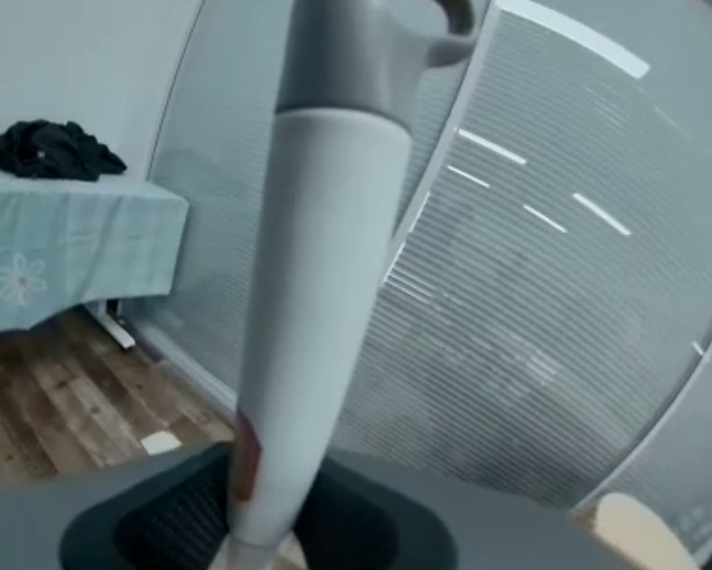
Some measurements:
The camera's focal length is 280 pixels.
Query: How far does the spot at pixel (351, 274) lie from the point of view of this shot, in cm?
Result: 5.4 cm
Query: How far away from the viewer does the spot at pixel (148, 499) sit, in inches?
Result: 1.8 in
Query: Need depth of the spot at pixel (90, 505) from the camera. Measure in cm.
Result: 3.5 cm
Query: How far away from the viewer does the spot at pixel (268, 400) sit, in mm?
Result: 57 mm
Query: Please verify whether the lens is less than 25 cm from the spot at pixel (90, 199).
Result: no
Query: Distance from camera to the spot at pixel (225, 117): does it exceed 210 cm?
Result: no
